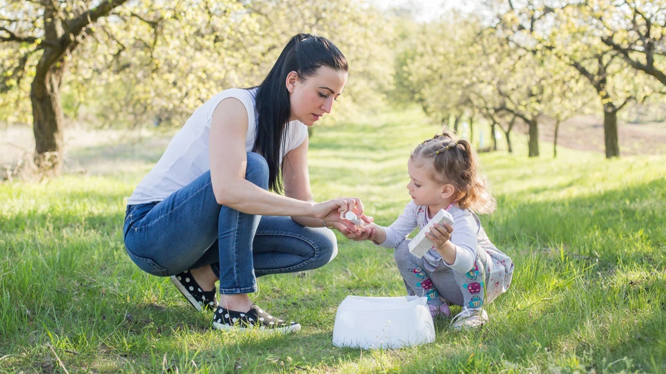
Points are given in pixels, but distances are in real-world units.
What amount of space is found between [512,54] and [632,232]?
9.37 meters

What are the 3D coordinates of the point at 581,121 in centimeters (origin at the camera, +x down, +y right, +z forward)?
(-412, 1570, 3488)

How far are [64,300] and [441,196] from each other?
2061 mm

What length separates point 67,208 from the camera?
17.2 ft

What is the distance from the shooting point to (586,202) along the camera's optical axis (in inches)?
228

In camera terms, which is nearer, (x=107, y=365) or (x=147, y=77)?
(x=107, y=365)

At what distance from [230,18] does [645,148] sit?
64.5 ft

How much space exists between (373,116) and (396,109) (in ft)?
35.1

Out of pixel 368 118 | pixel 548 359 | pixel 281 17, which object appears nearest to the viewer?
pixel 548 359

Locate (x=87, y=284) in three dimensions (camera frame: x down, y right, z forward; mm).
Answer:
(571, -1436, 3229)

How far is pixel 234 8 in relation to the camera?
7.39 meters

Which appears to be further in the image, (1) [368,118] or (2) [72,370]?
(1) [368,118]

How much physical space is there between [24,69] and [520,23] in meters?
9.75

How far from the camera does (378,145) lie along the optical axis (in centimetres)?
2798

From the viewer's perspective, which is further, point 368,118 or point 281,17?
point 368,118

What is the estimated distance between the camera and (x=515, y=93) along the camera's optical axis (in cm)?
1816

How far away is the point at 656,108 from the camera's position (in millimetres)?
16484

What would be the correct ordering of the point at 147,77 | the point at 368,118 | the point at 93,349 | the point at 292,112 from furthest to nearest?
the point at 368,118
the point at 147,77
the point at 292,112
the point at 93,349

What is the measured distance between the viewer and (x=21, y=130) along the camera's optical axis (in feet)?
81.9

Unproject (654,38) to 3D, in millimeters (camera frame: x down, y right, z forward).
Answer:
(-2306, 4989, 8555)

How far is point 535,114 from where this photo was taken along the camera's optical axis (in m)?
15.8

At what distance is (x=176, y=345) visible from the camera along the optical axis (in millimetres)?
2555

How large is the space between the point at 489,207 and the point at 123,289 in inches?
83.1
